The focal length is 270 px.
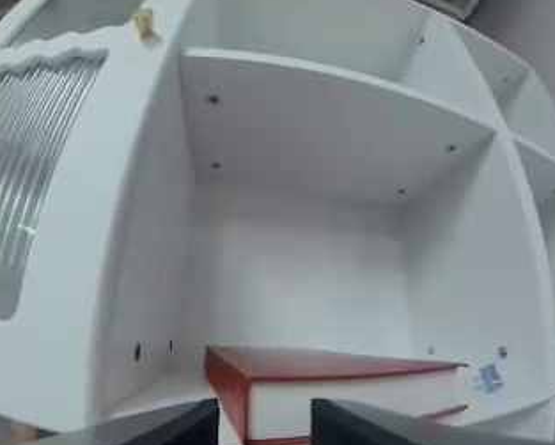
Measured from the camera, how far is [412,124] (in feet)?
1.044

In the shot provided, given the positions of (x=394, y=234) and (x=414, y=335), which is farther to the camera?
(x=394, y=234)

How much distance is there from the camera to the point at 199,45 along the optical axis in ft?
1.079

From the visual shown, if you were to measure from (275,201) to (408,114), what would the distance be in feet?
0.820

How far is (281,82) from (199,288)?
0.985ft

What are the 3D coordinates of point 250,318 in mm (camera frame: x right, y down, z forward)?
(-40, 145, 385)

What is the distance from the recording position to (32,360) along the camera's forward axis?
0.342ft

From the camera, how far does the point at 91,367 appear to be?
11.3cm

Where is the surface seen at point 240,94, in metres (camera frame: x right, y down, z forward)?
(-0.041, -0.145, 0.294)

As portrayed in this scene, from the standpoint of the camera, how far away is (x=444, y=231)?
38.3cm

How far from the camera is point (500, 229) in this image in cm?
28.2

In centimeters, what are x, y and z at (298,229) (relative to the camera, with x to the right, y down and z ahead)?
(3.6, 1.2, 45.7)

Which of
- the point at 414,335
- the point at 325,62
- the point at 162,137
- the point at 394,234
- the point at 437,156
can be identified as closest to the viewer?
the point at 162,137

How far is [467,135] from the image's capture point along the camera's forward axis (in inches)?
12.50

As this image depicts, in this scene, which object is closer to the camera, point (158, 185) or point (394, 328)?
point (158, 185)

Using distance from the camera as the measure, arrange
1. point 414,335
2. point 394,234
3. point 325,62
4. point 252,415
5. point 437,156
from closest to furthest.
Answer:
point 252,415
point 437,156
point 414,335
point 394,234
point 325,62

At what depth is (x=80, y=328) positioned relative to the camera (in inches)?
4.62

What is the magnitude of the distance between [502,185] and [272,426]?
0.368 meters

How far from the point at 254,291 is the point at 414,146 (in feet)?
1.032

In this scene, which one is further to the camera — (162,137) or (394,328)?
(394,328)

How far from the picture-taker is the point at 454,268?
1.149 feet

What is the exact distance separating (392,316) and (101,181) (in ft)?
1.492

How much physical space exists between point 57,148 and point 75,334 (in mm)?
140
